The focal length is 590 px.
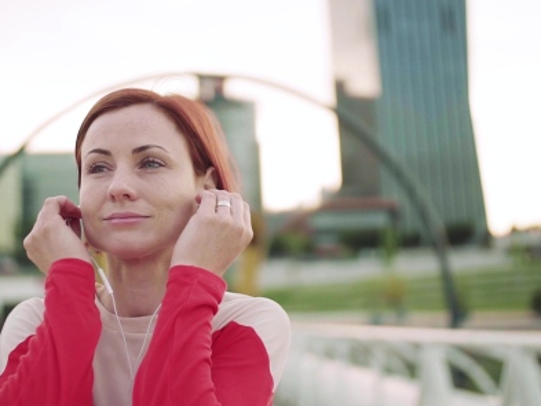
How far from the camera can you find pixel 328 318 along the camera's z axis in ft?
159

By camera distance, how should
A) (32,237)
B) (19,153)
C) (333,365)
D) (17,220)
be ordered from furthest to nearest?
(17,220), (19,153), (333,365), (32,237)

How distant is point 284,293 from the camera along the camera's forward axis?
70.9 metres

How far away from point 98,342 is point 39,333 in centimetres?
15

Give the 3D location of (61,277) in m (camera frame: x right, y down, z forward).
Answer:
(-0.46, 0.16, 1.27)

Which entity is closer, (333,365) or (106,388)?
(106,388)

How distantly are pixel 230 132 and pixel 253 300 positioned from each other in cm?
6222

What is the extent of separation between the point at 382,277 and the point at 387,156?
60597 mm

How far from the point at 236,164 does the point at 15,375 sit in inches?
36.4

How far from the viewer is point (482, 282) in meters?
70.6

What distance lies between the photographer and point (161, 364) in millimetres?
1169

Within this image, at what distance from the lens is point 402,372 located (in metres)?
6.98

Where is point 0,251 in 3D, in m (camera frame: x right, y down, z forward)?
(-33.77, 6.05, 71.65)

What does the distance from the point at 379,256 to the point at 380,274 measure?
264 inches

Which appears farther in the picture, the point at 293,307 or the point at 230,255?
the point at 293,307

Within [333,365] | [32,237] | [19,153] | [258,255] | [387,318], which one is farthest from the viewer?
[387,318]

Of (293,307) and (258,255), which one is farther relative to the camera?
(293,307)

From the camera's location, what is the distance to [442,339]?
10.6 ft

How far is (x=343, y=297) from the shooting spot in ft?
243

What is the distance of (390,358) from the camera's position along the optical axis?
6.83 m

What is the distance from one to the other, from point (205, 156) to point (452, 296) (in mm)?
10921

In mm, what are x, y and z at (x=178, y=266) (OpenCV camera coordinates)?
(-200, 137, 1266)

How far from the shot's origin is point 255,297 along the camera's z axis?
1502 millimetres
